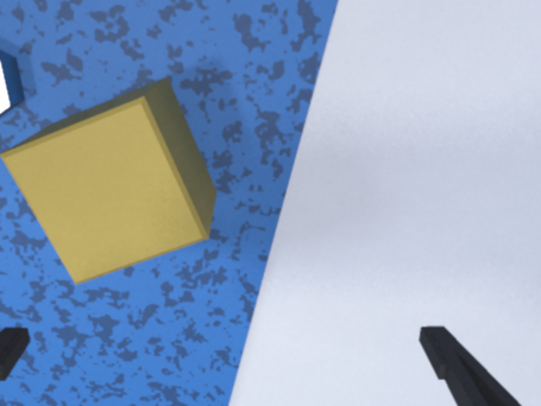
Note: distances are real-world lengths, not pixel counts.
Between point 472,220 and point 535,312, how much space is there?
4.2cm

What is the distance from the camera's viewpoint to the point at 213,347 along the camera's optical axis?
0.171 metres

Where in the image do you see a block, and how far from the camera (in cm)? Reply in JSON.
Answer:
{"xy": [117, 182], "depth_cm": 11.3}

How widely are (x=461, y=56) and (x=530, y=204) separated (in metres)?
0.051

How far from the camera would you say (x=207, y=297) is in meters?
0.164

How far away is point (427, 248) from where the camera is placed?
0.162 metres

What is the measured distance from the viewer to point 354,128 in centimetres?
14.8

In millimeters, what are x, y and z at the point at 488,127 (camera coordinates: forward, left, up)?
(149, -61, 21)

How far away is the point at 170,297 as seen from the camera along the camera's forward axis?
0.164 m

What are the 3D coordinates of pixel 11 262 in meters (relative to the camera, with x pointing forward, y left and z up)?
(0.158, 0.082, -0.019)

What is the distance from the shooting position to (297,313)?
0.169 meters

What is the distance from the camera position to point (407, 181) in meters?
0.154

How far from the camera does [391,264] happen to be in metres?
0.164
